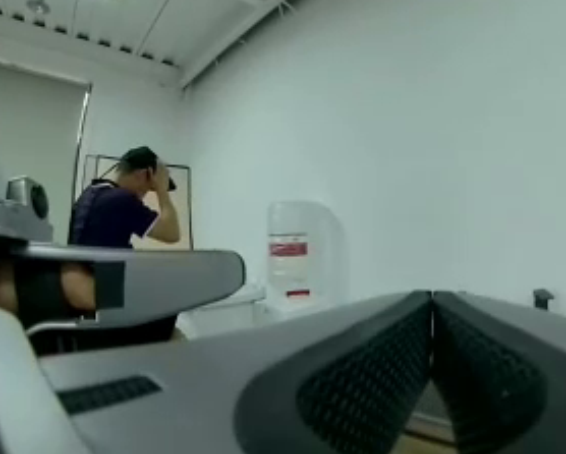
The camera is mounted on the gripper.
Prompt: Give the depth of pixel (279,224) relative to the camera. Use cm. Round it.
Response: 152 cm

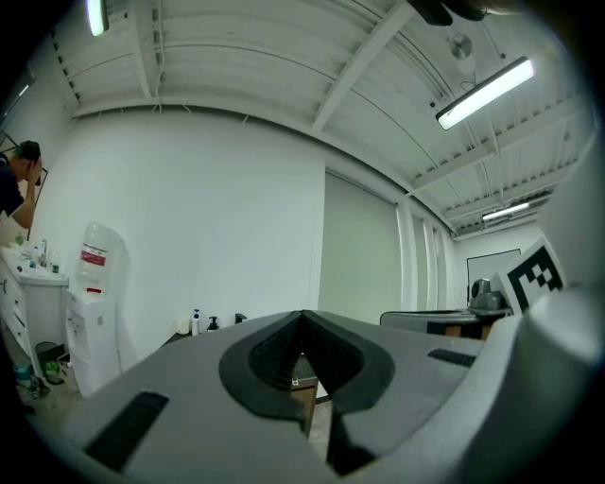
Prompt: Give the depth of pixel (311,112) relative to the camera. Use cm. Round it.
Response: 126 cm

